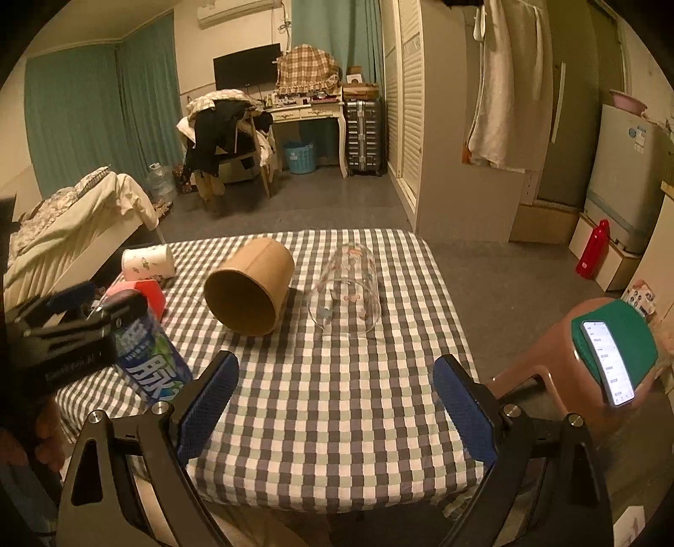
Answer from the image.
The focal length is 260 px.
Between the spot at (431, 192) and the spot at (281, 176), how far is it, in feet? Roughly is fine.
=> 6 ft
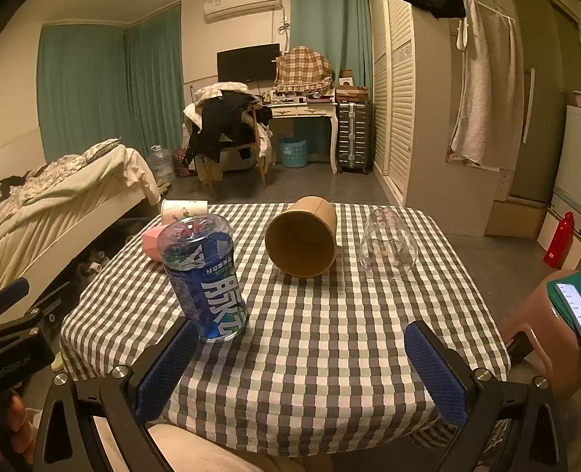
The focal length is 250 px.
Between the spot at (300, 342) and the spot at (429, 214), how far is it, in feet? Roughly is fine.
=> 4 ft
